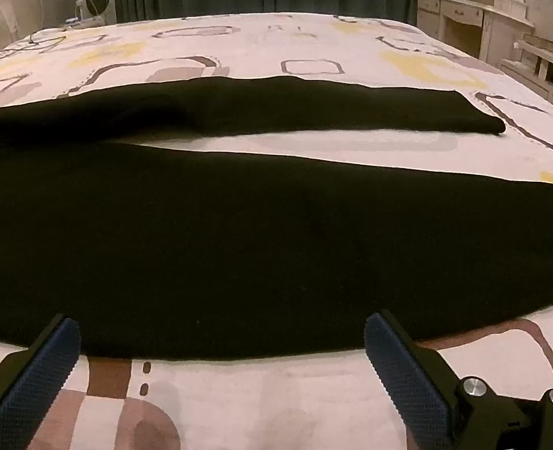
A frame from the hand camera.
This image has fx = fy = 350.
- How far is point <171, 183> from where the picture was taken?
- 237 mm
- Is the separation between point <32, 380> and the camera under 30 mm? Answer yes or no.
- No
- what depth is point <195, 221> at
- 207 mm
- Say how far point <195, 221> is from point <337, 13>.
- 3119 mm
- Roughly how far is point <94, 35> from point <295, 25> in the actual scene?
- 787 mm
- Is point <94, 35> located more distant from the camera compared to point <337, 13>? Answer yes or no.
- No
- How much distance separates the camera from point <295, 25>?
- 1065 mm
